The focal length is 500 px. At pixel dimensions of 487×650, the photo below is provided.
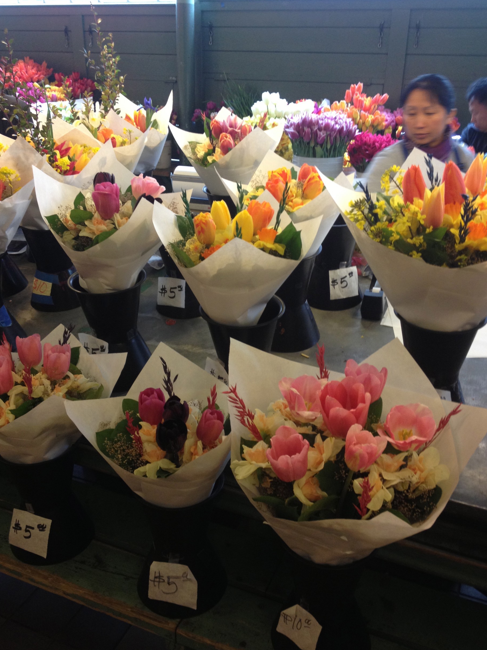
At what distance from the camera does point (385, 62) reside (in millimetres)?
4468

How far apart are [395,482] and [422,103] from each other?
154 centimetres

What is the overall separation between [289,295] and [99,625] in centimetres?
119

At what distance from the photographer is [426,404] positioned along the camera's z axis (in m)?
0.81

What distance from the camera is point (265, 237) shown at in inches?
42.0

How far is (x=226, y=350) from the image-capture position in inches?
44.8

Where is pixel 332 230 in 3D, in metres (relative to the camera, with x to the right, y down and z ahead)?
(0.27, -0.29, 1.52)

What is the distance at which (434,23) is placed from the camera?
4175 millimetres

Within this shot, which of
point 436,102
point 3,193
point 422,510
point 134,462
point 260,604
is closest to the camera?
point 422,510

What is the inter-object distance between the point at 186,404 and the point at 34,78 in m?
3.74

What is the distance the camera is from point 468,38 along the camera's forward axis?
4135mm

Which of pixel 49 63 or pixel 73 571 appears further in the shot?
pixel 49 63

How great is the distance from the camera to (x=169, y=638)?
1025mm

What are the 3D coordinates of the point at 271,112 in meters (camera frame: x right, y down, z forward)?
(0.12, -0.95, 2.26)

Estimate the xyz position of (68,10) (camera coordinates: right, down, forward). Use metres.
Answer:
(-1.95, -3.52, 5.64)

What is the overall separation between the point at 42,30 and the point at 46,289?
5656 mm

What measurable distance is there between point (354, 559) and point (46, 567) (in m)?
0.75

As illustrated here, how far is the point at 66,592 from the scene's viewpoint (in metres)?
1.12

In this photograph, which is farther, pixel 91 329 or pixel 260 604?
pixel 91 329

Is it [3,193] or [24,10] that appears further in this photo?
[24,10]

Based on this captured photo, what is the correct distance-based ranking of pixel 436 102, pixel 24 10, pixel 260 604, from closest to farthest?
pixel 260 604
pixel 436 102
pixel 24 10

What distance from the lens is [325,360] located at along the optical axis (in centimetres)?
142

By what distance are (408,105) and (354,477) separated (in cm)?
156
